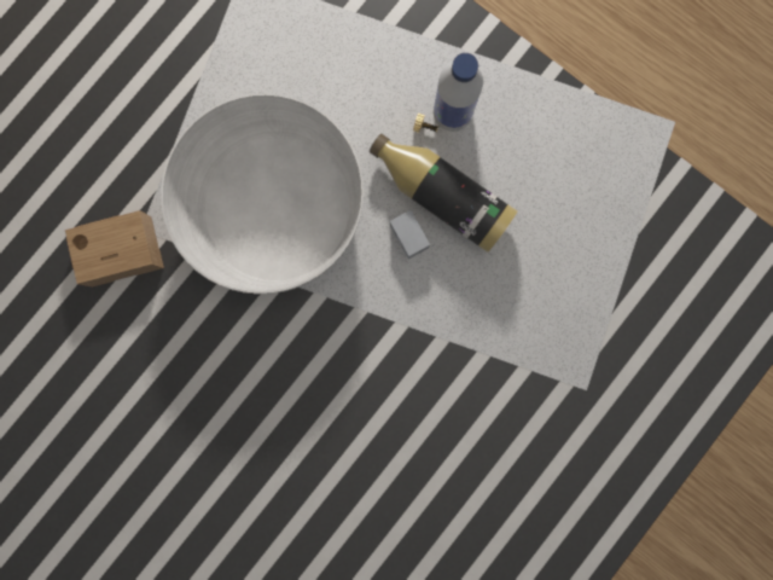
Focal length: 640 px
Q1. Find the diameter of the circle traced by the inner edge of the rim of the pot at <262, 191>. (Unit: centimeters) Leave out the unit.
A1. 23.6

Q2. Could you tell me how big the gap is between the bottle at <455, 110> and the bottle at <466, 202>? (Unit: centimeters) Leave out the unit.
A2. 4.5

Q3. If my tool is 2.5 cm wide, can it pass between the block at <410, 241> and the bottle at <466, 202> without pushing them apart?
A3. no

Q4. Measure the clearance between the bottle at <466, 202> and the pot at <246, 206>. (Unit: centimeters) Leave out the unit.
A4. 3.2

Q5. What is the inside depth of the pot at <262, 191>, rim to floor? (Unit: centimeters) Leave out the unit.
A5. 9.7

